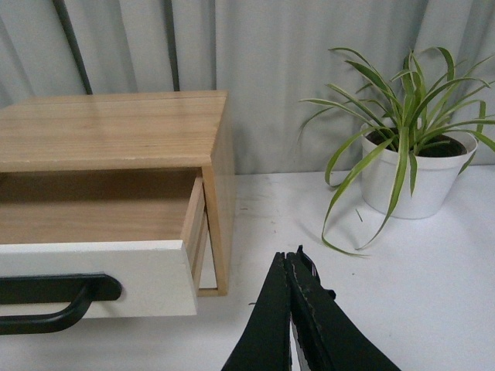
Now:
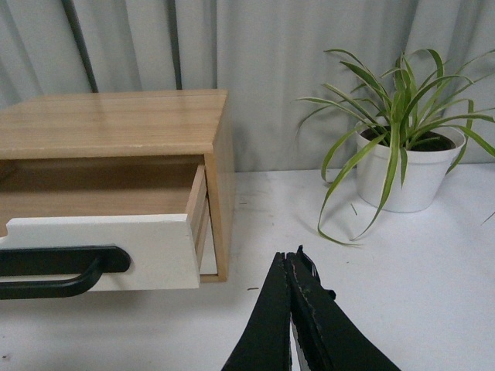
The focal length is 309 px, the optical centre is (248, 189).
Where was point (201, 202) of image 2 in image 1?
[199, 219]
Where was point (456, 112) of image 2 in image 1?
[467, 114]
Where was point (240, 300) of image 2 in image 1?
[242, 316]
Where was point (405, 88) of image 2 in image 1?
[415, 90]
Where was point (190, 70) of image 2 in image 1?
[188, 70]
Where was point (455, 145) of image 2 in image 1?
[466, 150]
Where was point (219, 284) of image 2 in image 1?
[219, 299]
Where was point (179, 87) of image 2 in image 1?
[177, 88]
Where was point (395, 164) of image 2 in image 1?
[404, 170]
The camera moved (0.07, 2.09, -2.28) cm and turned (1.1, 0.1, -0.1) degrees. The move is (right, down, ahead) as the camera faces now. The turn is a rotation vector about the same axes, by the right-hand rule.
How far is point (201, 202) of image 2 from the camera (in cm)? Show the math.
Same point in image 1: (199, 219)
Lens distortion: small
Without the rotation = (199, 219) rotated by (-1.1, -0.1, 0.1) degrees = (198, 225)
Disparity in y = 225 - 202 = 23 px
Pixels from centre = 225 - 189 = 36 px
Depth = (focal length * move down - pixels from centre * move ahead) / disparity = (309 * 2.09 - 36 * (-2.28)) / 23 = (645.81 - (-82.08)) / 23 = 727.89 / 23 = 31.6 cm
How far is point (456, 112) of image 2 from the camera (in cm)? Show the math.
Same point in image 1: (467, 114)
Lens distortion: small
Without the rotation = (467, 114) rotated by (-1.1, -0.1, 0.1) degrees = (465, 121)
Disparity in x = 465 - 456 = 9 px, too small to triangulate
Depth ~ 58.5 cm
